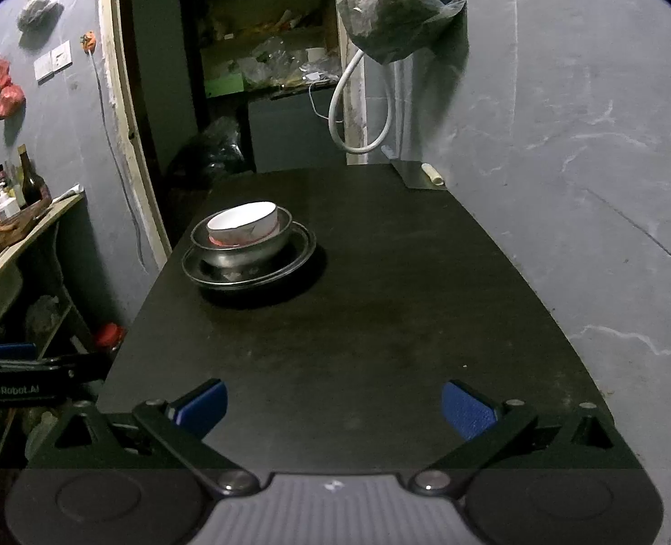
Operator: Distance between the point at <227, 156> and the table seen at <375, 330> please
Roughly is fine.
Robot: The distance is about 182 cm.
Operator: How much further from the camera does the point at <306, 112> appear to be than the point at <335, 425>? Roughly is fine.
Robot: Around 102 cm, I think.
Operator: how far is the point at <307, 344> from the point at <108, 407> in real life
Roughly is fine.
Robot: I'd say 21 cm.
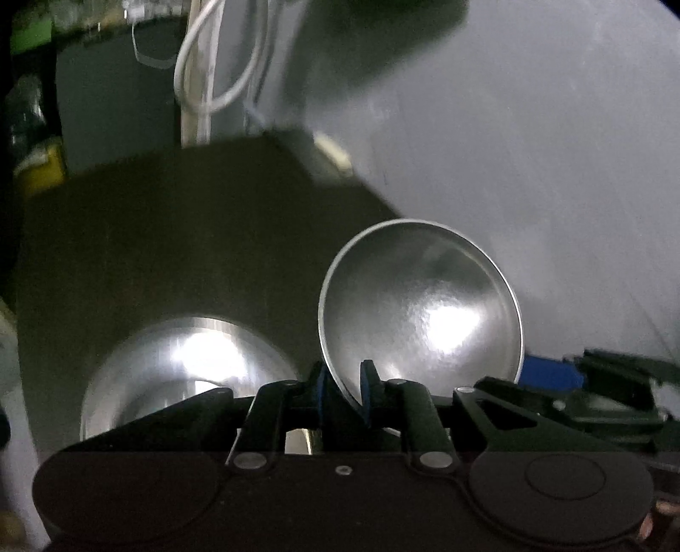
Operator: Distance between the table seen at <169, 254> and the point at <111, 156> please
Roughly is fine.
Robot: The distance is about 92 cm.
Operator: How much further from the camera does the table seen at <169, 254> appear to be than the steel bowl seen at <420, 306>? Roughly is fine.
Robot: Around 11 cm, I think.
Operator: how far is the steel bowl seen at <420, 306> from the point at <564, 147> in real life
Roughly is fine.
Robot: I'd say 22 cm.
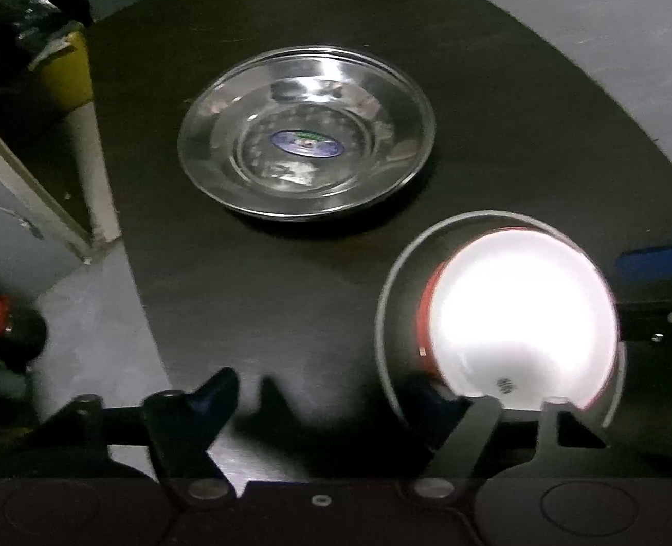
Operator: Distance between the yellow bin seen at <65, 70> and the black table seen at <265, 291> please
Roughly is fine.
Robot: The distance is about 170 cm.
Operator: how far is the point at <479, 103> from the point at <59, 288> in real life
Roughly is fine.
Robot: I'd say 128 cm.
